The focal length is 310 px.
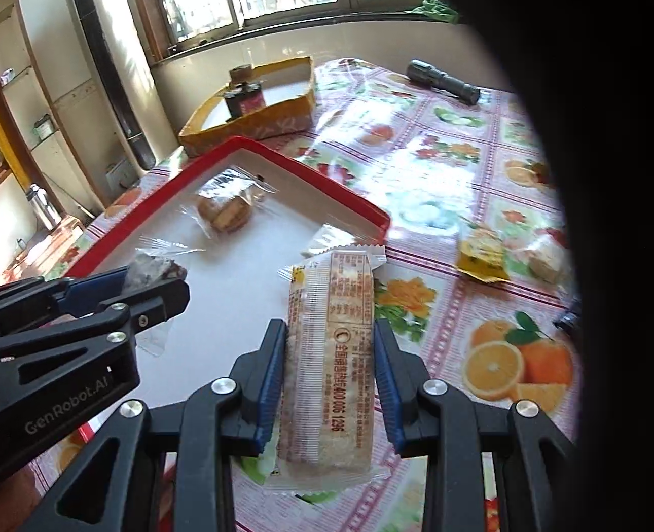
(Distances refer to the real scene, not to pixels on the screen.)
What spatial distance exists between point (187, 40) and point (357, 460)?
82.44 inches

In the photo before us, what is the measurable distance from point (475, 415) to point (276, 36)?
1.526 metres

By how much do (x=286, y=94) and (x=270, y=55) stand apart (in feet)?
3.376

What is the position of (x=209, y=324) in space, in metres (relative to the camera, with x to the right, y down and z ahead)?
(-0.087, 0.044, 0.219)

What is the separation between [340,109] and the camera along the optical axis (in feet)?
1.294

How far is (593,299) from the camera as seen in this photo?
172 mm

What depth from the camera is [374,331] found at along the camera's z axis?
112mm

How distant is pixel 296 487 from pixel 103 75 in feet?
6.550

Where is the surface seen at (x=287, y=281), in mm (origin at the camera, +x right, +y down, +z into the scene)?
(-30, 12, 236)

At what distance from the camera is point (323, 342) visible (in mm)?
108

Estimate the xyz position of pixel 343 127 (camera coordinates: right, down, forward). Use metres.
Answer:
(0.022, -0.175, 0.368)

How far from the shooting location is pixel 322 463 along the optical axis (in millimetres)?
89

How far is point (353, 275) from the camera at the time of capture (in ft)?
0.400

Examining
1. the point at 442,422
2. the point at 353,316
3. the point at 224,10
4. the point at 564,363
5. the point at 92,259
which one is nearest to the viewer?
the point at 442,422

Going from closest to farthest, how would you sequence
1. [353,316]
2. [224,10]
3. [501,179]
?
[353,316]
[501,179]
[224,10]

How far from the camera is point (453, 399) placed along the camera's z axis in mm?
72

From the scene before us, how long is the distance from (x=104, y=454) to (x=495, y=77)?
4.244 feet

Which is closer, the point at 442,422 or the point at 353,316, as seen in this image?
the point at 442,422

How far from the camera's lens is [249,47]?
121.1cm

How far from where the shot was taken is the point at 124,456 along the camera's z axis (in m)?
0.049

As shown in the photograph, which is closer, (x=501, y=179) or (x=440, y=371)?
(x=440, y=371)

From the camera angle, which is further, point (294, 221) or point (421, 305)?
point (294, 221)

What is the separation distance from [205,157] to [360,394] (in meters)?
0.279
